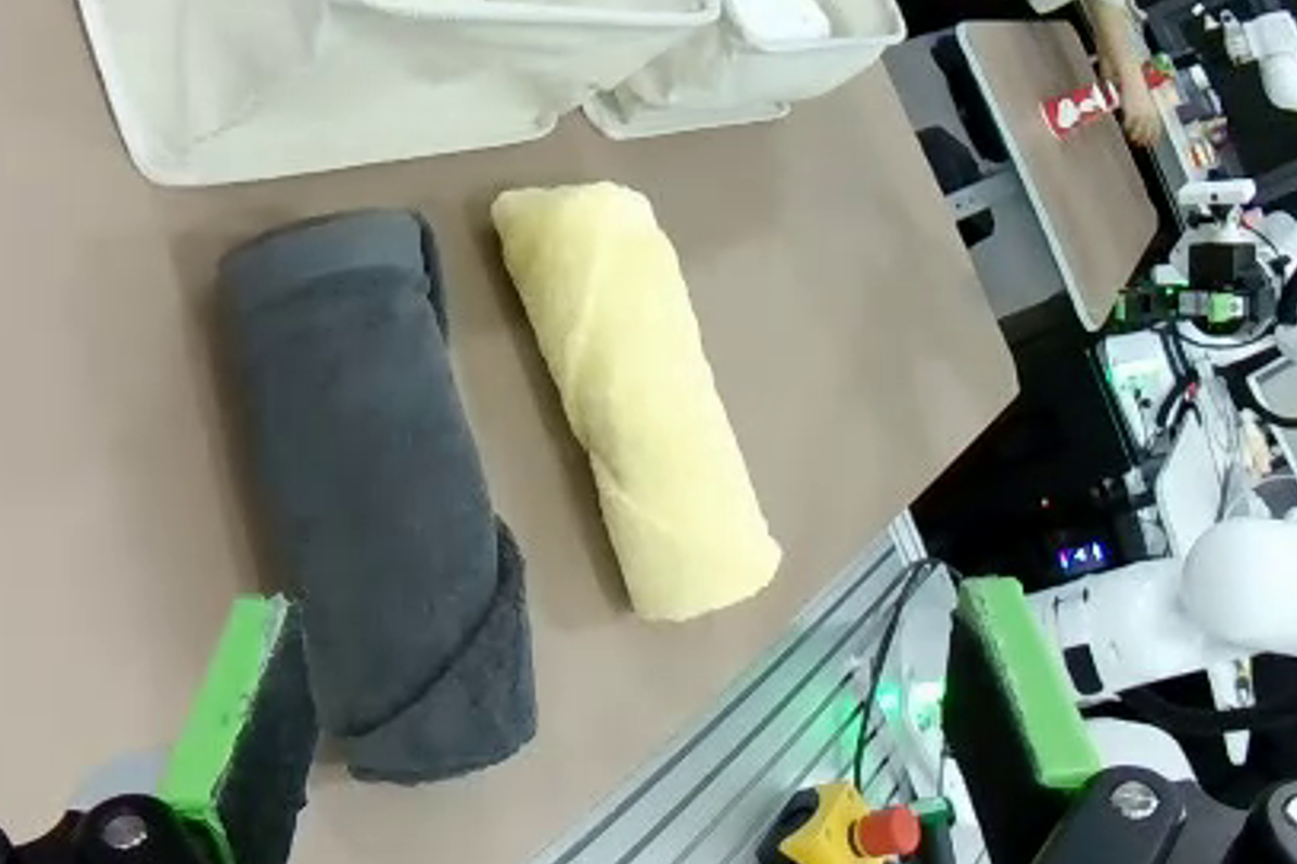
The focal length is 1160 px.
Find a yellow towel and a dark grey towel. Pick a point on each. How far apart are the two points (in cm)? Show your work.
Yellow towel: pixel (591, 256), depth ~ 54.7 cm
Dark grey towel: pixel (393, 549), depth ~ 38.5 cm
Gap across the image ~ 12.4 cm
Depth gap = 54.7 - 38.5 = 16.2 cm
Distance = sqrt(gap across the image**2 + depth gap**2) = sqrt(12.4**2 + 16.2**2) = 20.4 cm
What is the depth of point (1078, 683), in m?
0.932
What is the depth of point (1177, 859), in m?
0.086
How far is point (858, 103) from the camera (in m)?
1.068
